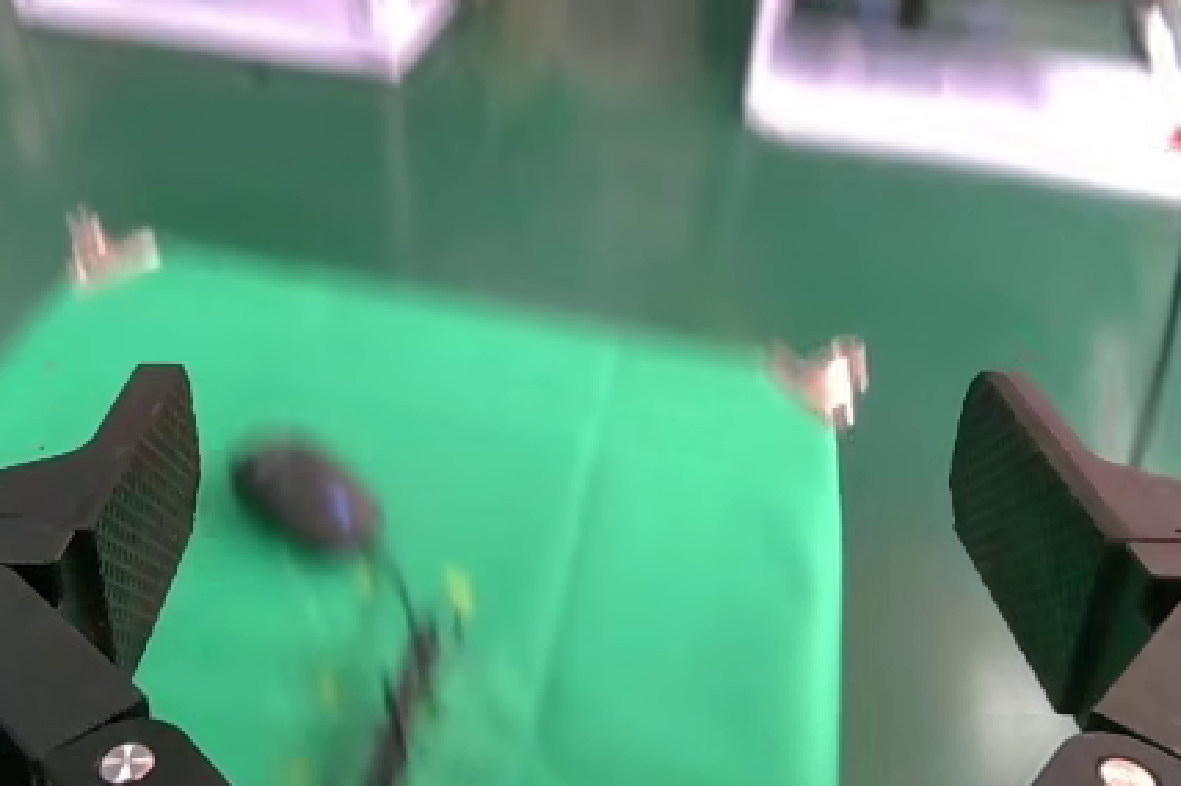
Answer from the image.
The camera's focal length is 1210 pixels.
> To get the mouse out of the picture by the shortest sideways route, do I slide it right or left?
left
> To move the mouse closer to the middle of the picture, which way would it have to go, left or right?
right
